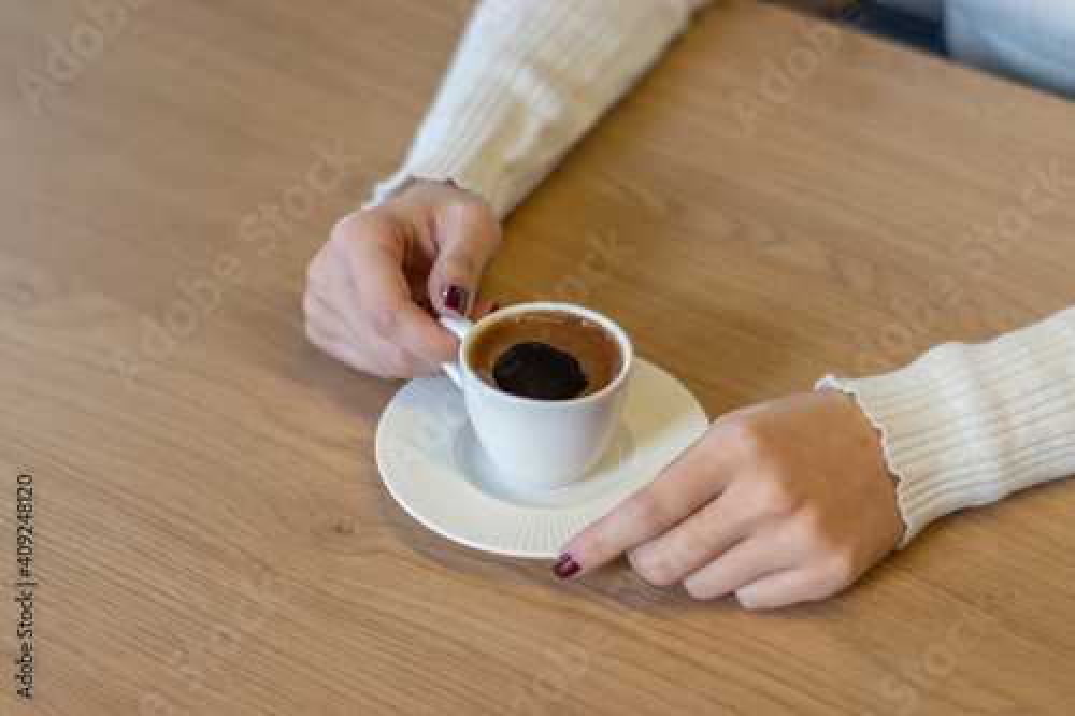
What's the distance from my viewpoint to the white saucer in inches?
25.7
distance camera the white coffee cup
Measure in inches.
25.1
Let me check the distance from the white saucer at (502, 508) to the white coffee cup at (534, 420). Measure in inches.
1.5
Now find how far point (648, 560) is from point (26, 422). Measure in inches.
9.9
